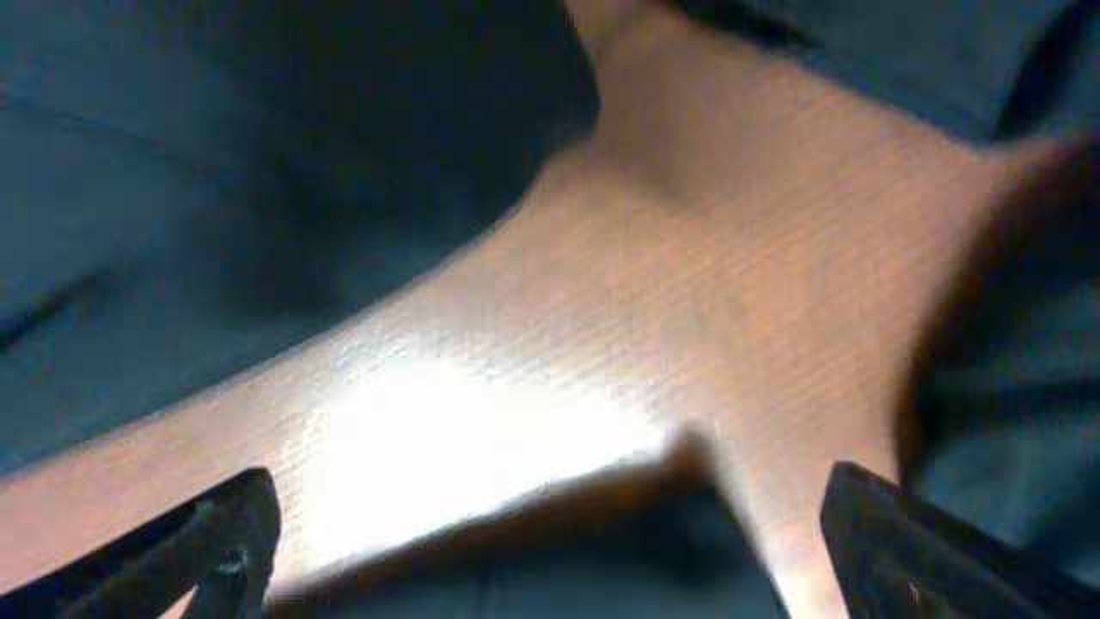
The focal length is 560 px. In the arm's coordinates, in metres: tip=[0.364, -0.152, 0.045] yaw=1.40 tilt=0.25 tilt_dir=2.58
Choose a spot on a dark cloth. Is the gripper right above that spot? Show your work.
Dark cloth: pixel (666, 566)
Going straight down, the gripper lands at: (525, 395)
Offset right in the picture ≈ 0.040 m
Offset up in the picture ≈ -0.051 m
Picture right, in the arm's axes = (cos(yaw), sin(yaw)) = (cos(1.40), sin(1.40)) = (0.170, 0.985)
Picture up, in the arm's axes = (-sin(yaw), cos(yaw)) = (-0.985, 0.170)
Move = offset right × picture right + offset up × picture up = 0.040 × (0.170, 0.985) + (-0.051) × (-0.985, 0.170) = (0.057, 0.031) m
Target = tip + move = (0.364, -0.152) + (0.057, 0.031) = (0.421, -0.121) m
Distance to move = √(0.057² + 0.031²) = 0.065 m
Lined up (within 0.02 m)? 0.065 ≥ 0.02, so no
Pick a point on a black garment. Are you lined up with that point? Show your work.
Black garment: pixel (265, 148)
Going straight down, the gripper lands at: (525, 395)
Offset right in the picture ≈ -0.060 m
Offset up in the picture ≈ 0.064 m
Picture right, in the arm's axes = (cos(yaw), sin(yaw)) = (cos(1.40), sin(1.40)) = (0.170, 0.985)
Picture up, in the arm's axes = (-sin(yaw), cos(yaw)) = (-0.985, 0.170)
Move = offset right × picture right + offset up × picture up = -0.060 × (0.170, 0.985) + 0.064 × (-0.985, 0.170) = (-0.073, -0.048) m
Target = tip + move = (0.364, -0.152) + (-0.073, -0.048) = (0.291, -0.200) m
Distance to move = √((-0.073)² + (-0.048)²) = 0.087 m
Lined up (within 0.02 m)? 0.087 ≥ 0.02, so no
